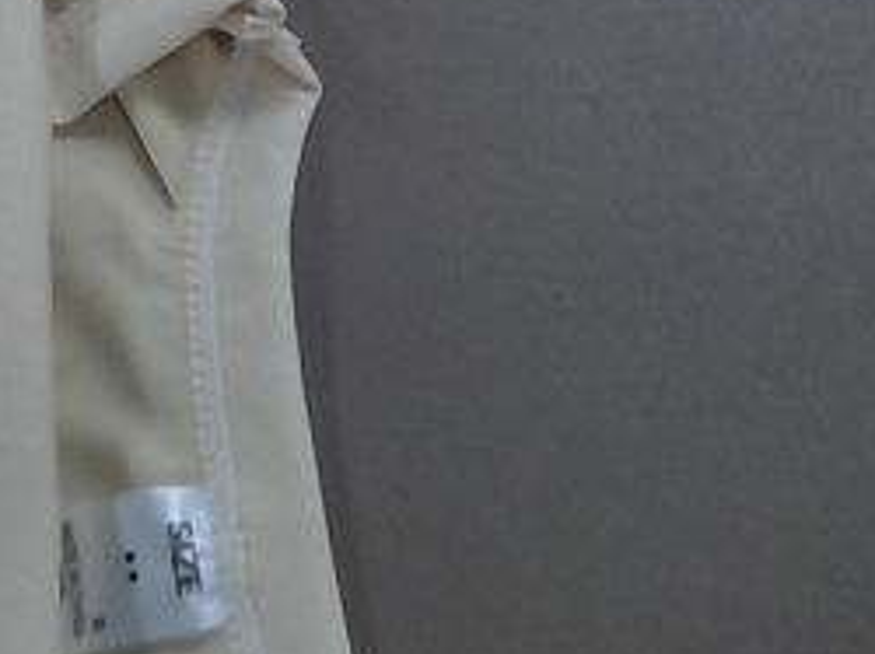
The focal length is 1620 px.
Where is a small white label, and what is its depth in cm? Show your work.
Pixel: (134, 547)
Edges: (126, 490), (146, 646)
Span in pixels = sqrt((146 - 126)^2 + (646 - 490)^2) = 157 px
Real span ≈ 2.2 cm
Depth = focal length * real span / span in pixels = 1620 * 2.2 / 157 = 22.7 cm
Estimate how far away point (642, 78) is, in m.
0.247
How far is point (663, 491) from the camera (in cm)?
21.9
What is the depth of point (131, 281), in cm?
23.9
